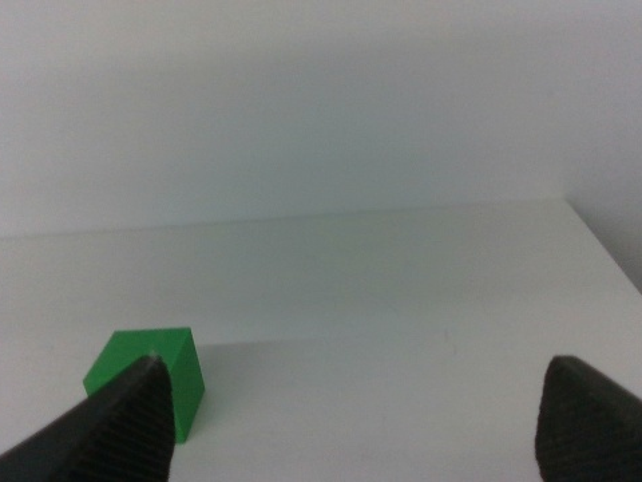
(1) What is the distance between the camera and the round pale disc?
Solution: No round pale disc in view, so I can't say.
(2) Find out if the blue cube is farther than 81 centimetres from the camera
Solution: This photo doesn't show any blue cube.
